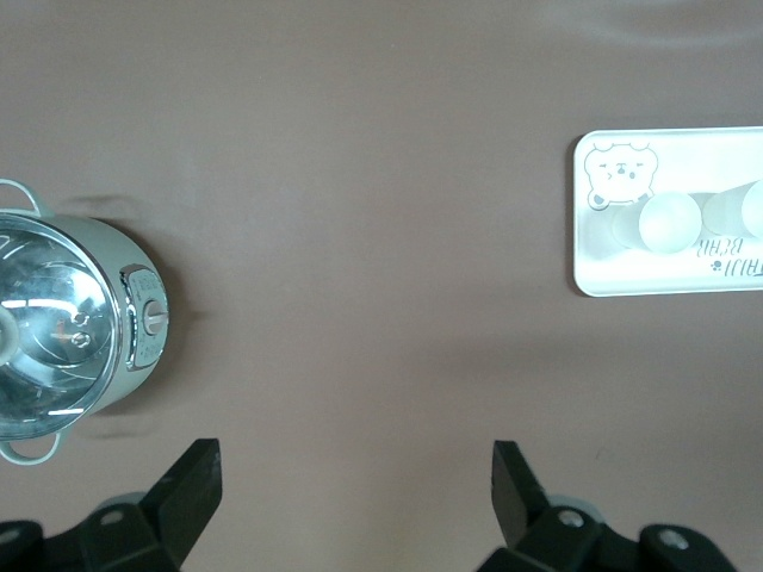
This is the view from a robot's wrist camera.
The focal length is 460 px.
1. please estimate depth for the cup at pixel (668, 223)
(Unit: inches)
around 20.8 inches
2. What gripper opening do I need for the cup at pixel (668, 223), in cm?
around 6.8 centimetres
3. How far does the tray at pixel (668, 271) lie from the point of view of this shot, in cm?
around 63.6 centimetres
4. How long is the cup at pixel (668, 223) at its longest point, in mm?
around 105 millimetres
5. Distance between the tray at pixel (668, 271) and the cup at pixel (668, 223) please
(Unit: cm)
around 13.6 centimetres
